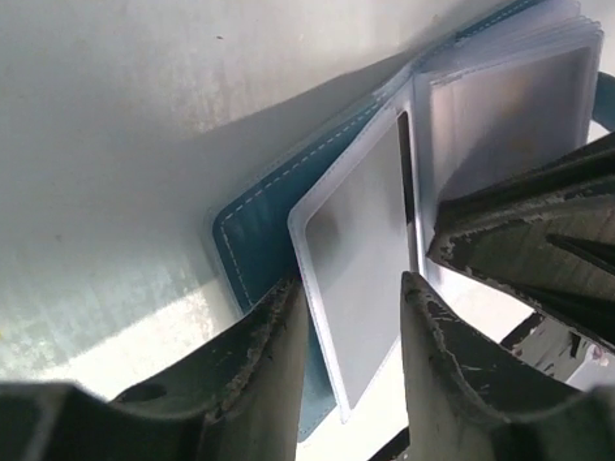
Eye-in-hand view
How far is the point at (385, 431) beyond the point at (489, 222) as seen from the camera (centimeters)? 10.3 cm
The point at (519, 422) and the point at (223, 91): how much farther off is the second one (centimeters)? 8.4 cm
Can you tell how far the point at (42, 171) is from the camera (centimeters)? 11.0 cm
